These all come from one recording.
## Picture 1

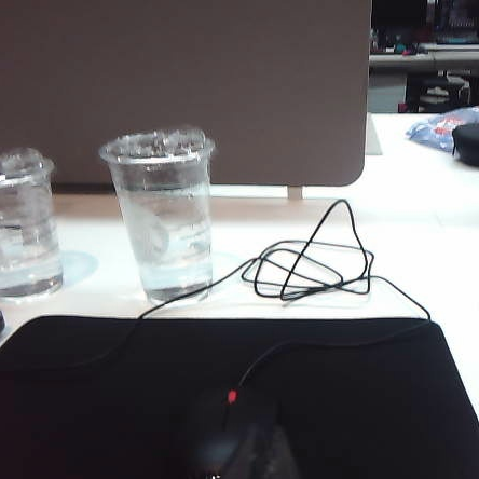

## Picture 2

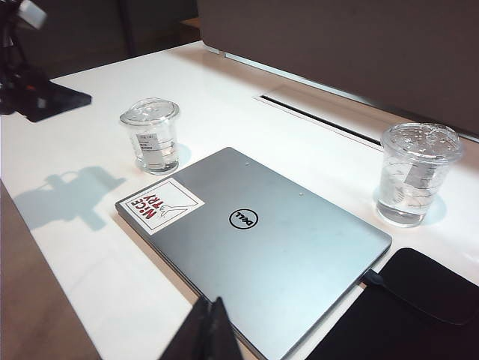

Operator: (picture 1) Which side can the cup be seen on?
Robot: Left.
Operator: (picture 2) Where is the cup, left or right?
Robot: Right.
